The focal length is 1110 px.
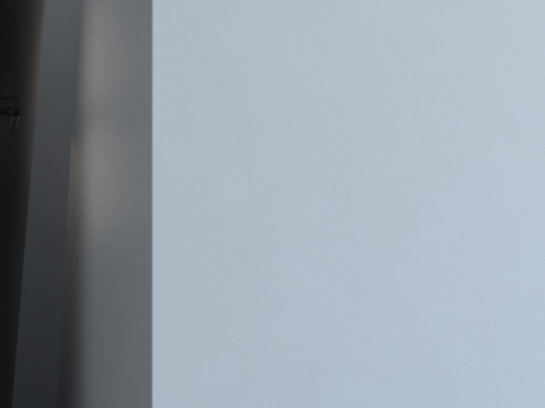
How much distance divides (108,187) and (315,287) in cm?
37

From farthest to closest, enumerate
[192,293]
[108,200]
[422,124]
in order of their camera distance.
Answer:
[108,200] → [422,124] → [192,293]

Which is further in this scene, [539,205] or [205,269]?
[539,205]

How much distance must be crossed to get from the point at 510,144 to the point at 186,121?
0.31m

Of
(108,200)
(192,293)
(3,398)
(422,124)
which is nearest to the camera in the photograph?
(192,293)

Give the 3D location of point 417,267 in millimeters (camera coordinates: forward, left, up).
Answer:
(1002, -132, -57)

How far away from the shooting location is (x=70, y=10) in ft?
5.42

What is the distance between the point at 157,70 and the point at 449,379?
375 millimetres

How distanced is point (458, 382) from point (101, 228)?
50 centimetres

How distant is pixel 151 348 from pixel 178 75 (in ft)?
0.75

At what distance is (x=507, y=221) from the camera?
3.38ft

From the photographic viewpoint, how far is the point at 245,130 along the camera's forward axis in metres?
0.97

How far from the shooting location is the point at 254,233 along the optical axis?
96 cm

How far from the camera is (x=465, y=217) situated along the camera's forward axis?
1.02 m

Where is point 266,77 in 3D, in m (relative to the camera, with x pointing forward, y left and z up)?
(0.98, 0.00, 0.11)

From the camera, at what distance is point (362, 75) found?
1005 millimetres

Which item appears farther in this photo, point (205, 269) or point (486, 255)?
point (486, 255)

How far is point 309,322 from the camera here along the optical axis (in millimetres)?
968

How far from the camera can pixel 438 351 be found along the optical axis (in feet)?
3.28

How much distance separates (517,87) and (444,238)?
165mm

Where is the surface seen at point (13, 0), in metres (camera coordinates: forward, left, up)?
(2.06, 0.45, 0.36)

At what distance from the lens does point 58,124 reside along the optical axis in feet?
5.70

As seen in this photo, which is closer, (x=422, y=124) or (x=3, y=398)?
(x=422, y=124)
